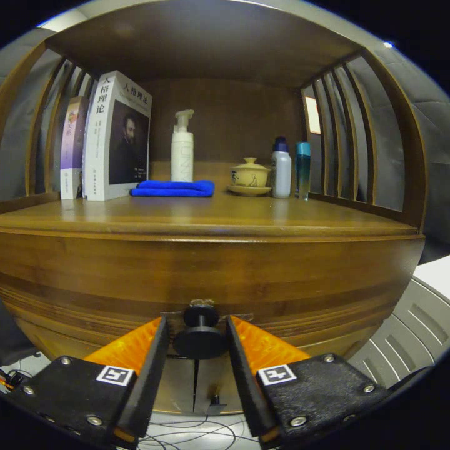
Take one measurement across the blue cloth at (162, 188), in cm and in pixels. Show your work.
True size ≈ 13.8 cm
Edges: (132, 188), (214, 188)
Size in the image = 214 − 132 = 82 px
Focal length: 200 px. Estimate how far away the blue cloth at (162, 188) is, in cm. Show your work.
Depth = focal length × true size ÷ size in the image = 200 × 13.8 ÷ 82 = 33.7 cm
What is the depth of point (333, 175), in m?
0.33
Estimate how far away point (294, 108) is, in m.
0.40
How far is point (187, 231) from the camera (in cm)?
13.6
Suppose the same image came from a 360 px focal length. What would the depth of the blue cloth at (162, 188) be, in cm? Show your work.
Depth = focal length × true size ÷ size in the image = 360 × 13.8 ÷ 82 = 60.6 cm
